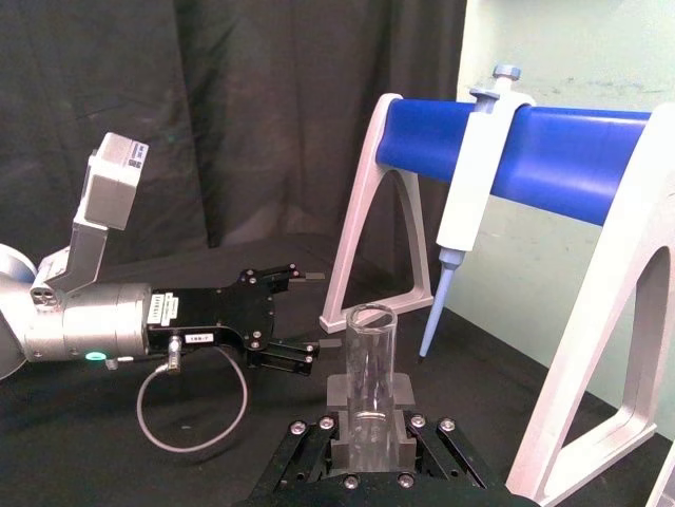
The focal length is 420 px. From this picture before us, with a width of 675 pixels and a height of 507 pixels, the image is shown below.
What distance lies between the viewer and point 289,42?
27.50 inches

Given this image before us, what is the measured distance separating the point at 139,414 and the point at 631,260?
0.34 metres

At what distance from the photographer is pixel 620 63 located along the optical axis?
23.16 inches

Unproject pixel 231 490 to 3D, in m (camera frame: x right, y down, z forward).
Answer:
(-0.079, 0.178, 0.310)

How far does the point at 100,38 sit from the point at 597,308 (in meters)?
0.67

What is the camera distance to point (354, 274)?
26.43 inches

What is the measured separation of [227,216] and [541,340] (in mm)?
642

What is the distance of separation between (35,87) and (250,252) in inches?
15.37

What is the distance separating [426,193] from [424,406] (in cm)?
53.6

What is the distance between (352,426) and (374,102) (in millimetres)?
736

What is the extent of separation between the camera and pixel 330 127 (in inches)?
30.74

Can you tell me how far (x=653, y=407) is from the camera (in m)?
0.34

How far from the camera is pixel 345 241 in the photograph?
487 mm

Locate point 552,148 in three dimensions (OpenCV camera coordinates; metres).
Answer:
(0.148, -0.073, 0.283)

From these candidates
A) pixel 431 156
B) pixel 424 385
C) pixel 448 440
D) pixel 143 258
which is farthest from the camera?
pixel 143 258

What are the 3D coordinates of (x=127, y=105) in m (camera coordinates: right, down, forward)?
(-0.313, -0.223, 0.616)

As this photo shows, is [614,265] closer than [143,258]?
Yes

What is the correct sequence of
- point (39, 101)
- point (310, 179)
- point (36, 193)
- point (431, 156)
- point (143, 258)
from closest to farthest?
point (431, 156) < point (39, 101) < point (36, 193) < point (143, 258) < point (310, 179)

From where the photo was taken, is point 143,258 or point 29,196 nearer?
point 29,196

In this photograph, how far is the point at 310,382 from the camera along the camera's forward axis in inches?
16.68

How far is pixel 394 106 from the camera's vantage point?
438 millimetres

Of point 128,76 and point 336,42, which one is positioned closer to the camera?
point 128,76

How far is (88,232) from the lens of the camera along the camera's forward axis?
244 mm
